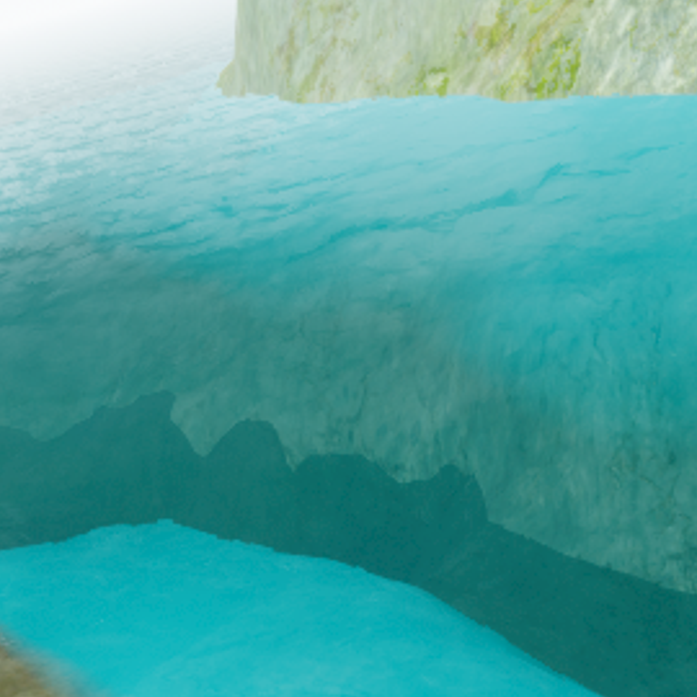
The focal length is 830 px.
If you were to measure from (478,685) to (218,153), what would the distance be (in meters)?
31.4

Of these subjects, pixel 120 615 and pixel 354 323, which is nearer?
pixel 120 615

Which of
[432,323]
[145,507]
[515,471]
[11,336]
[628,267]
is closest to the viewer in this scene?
[628,267]

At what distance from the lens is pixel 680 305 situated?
14.6m

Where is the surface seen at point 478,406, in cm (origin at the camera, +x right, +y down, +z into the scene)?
(302, 128, 1851)

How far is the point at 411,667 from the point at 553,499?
8871mm

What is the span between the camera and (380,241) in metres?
24.1

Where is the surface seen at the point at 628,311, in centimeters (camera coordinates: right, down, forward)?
(541, -72, 1520)

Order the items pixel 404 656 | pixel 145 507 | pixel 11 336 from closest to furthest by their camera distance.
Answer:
pixel 404 656 → pixel 145 507 → pixel 11 336

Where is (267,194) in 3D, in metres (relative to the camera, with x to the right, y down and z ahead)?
(-2.59, -5.29, 28.69)

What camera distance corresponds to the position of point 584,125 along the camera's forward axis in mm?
19804

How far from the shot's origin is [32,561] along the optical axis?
1194 centimetres

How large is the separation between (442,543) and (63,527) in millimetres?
11041

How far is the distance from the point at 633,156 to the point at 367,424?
9.56 metres

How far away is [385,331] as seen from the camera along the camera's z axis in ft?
74.5

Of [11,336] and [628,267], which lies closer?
[628,267]

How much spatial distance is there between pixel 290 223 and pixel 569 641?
55.7ft

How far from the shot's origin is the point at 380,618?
8876mm

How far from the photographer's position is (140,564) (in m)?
11.3

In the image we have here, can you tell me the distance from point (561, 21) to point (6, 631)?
62.3 ft

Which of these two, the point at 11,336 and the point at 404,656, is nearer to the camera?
the point at 404,656

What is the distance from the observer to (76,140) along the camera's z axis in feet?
175

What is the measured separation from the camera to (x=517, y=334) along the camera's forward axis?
55.8ft
